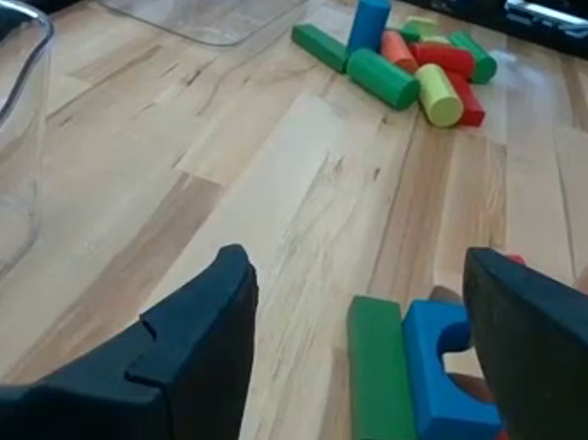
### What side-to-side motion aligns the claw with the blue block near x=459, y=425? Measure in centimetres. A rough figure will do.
right: 5 centimetres

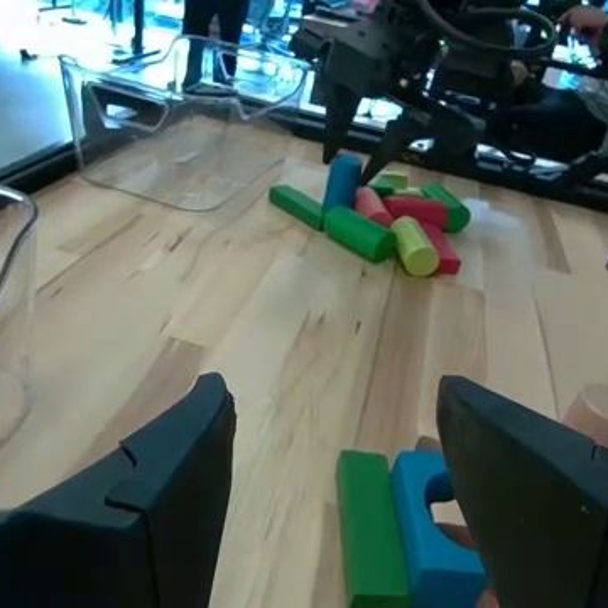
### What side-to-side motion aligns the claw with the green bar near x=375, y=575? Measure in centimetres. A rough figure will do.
right: 3 centimetres

